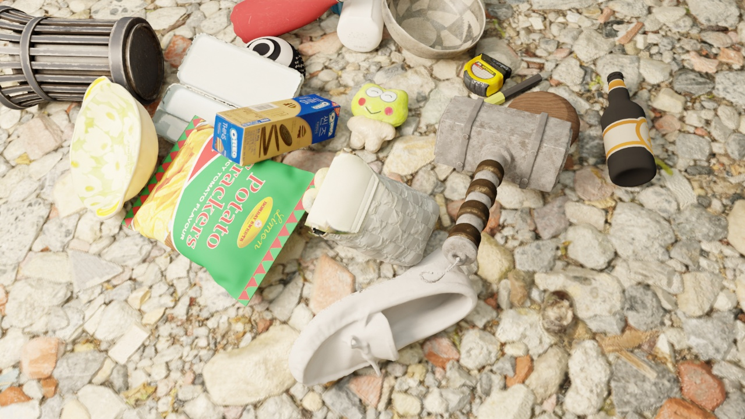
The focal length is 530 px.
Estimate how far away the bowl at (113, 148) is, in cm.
80.4
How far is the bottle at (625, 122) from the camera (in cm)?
77.2
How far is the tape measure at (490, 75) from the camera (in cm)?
85.0
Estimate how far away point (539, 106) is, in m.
0.792
